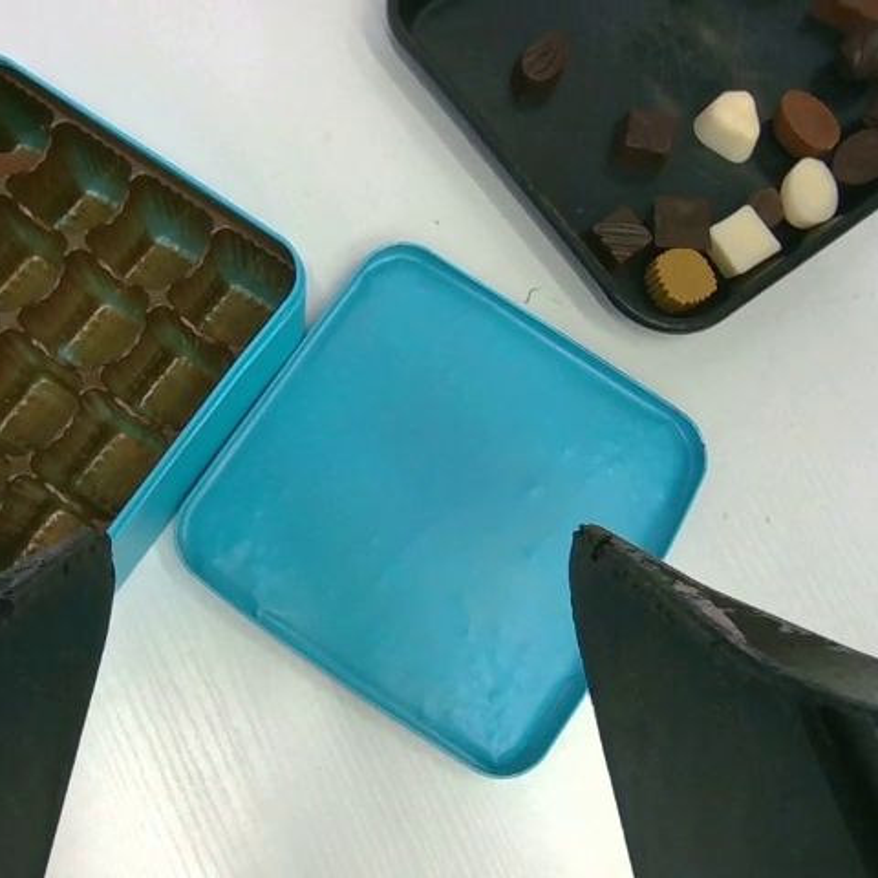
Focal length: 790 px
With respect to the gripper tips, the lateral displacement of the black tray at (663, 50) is 6.8 inches right.
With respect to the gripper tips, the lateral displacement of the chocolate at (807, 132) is 9.2 inches right.
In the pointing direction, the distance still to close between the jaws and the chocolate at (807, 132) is 11.4 inches.
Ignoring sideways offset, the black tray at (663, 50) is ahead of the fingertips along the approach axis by 13.7 inches.
